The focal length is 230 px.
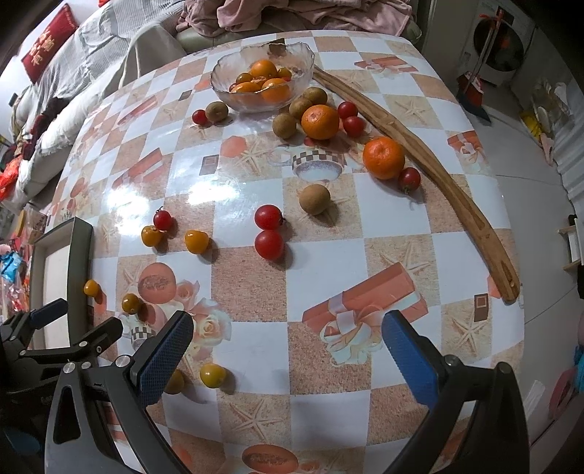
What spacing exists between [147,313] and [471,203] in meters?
0.337

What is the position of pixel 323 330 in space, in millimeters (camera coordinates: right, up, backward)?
(29, -63, -166)

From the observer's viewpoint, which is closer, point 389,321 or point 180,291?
point 389,321

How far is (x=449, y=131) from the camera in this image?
0.190 m

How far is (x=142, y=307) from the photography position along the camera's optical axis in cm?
19.1

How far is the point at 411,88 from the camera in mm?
213

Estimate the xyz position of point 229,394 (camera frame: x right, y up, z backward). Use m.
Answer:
(-0.050, -0.127, -0.161)

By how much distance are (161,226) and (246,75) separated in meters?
0.217

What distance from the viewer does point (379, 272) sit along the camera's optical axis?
0.170 m

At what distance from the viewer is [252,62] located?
0.226 metres

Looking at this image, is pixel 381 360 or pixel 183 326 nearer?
pixel 183 326

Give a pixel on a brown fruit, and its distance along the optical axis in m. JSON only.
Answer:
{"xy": [314, 198], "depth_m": 0.172}

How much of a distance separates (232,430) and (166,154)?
31.4 cm

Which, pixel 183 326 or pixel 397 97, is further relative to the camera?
pixel 397 97

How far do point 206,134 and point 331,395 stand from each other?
0.300 meters

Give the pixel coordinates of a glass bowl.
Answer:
(263,78)

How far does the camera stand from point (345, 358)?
157 mm

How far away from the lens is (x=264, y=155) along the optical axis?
21.2 centimetres

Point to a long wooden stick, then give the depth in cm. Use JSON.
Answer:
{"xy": [431, 160], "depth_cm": 17.5}

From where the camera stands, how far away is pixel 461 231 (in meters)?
0.166
